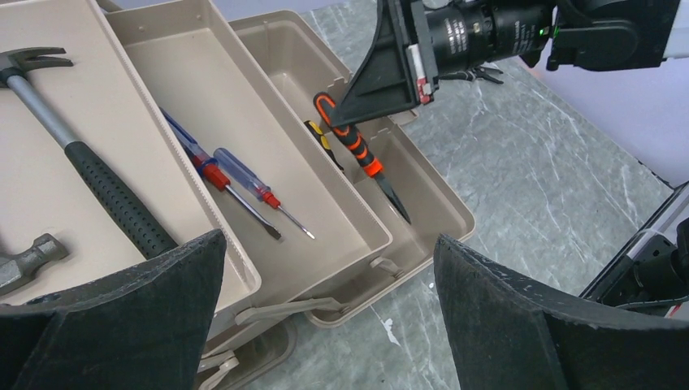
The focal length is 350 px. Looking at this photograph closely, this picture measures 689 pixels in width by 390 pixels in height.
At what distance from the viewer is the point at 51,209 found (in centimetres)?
22.8

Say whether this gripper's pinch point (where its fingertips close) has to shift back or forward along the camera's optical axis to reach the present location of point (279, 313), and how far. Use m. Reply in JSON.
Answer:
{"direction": "forward", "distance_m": 0.082}

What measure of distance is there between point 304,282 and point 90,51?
0.27 metres

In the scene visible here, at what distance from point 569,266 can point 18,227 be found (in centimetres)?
61.7

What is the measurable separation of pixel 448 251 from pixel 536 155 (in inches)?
23.08

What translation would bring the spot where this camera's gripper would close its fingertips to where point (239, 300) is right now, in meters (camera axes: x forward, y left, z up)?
(0.037, 0.050, -0.037)

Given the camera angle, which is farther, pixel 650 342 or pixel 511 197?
pixel 511 197

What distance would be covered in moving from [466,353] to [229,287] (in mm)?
153

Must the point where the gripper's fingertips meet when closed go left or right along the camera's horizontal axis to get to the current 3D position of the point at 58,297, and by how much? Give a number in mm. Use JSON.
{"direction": "left", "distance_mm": 58}

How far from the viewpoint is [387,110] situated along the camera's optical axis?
1.068ft

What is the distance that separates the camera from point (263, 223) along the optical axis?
1.027 feet

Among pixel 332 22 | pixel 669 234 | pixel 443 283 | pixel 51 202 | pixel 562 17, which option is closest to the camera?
pixel 443 283

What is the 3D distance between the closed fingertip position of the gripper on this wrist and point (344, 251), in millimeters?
177

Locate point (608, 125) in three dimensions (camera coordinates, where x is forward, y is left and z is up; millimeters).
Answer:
(719, -550, 149)

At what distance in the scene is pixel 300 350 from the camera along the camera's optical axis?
15.47 inches

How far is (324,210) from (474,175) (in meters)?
0.33

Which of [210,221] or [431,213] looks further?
[431,213]

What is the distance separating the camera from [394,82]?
0.32 meters

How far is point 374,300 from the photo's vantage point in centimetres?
32.3

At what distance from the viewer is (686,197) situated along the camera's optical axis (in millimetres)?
630

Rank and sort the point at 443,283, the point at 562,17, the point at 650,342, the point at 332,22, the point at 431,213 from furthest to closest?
the point at 332,22, the point at 431,213, the point at 562,17, the point at 443,283, the point at 650,342

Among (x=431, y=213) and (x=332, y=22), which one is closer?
(x=431, y=213)

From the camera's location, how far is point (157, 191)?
245 mm

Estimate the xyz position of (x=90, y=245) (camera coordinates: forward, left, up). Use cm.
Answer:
(22.1, 16.1, -3.1)

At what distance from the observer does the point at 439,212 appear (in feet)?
1.39

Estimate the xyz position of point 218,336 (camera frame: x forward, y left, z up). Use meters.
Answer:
(0.222, 0.079, -0.089)
